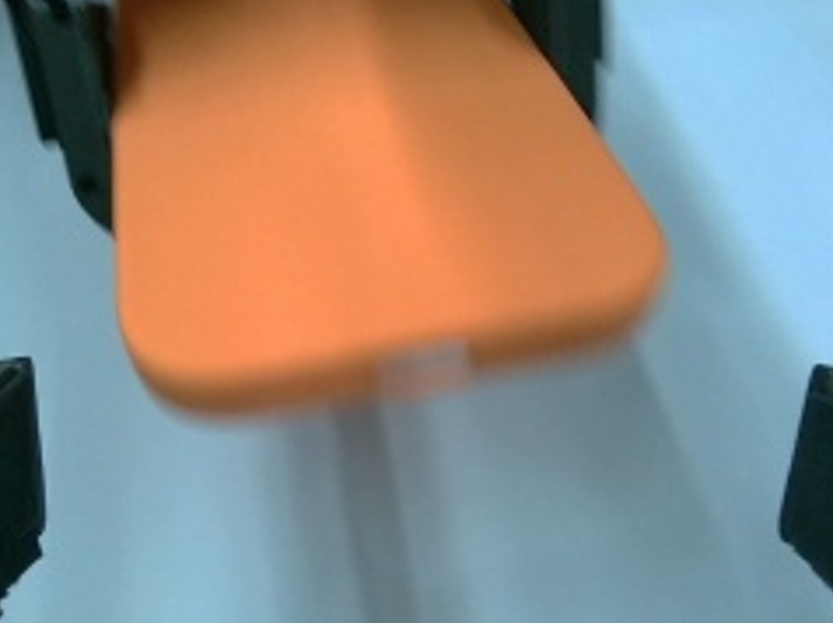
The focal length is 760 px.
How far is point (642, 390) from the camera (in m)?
0.189
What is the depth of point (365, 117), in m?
0.112
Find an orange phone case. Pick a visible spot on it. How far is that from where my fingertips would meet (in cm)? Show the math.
Where the fingertips would meet: at (395, 369), depth ≈ 11.2 cm
Orange phone case: at (390, 232), depth ≈ 10.9 cm
Forward = object depth − fingertip depth = 10.9 − 11.2 = -0.3 cm
Right of the fingertips ≈ -0.1 cm
Down from the fingertips ≈ -2.0 cm
Straight-line distance = √(forward² + right² + down²) = √((-0.3)² + (-0.1)² + (-2.0)²) = 2.0 cm
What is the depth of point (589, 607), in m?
0.161
